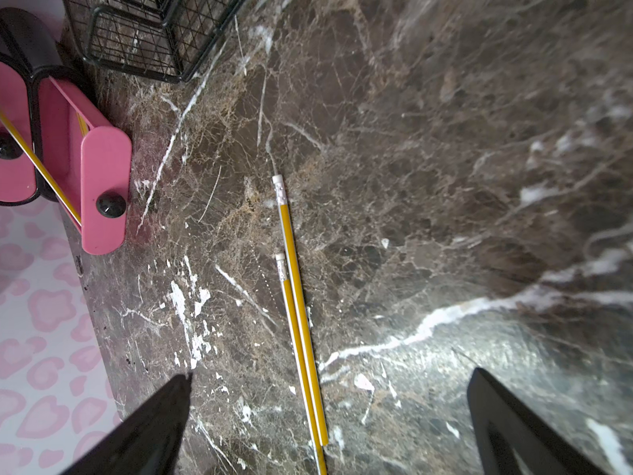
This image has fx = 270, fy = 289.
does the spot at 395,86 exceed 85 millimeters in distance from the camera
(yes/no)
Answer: yes
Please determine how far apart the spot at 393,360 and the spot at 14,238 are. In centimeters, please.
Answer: 83.4 centimeters
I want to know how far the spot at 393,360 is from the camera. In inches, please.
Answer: 6.3 inches
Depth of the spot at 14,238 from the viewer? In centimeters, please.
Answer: 58.4 centimeters
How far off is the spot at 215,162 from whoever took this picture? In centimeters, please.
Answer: 23.1 centimeters
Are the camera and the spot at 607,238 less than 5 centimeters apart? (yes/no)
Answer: no
